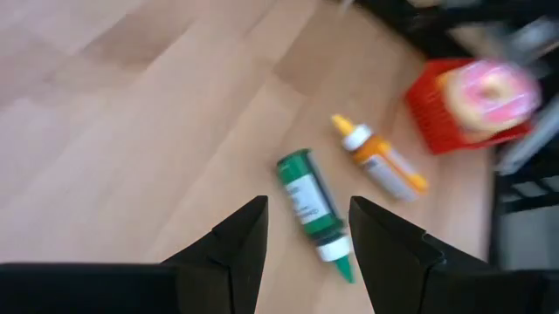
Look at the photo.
Looking down the gripper's axis, the fingertips are behind the green bottle at (298,170) by 12.7 centimeters.
Looking down the gripper's axis, the fingertips are behind the pink-iced donut at (492,91) by 20.9 centimeters.
Looking down the gripper's axis, the fingertips are behind the red basket at (439,127) by 23.1 centimeters.
Aligning the fingers with the pink-iced donut at (492,91), as seen in the wrist camera, takes a vertical move of 2.2 centimeters up.
The side of the gripper that the red basket at (439,127) is on is the right.
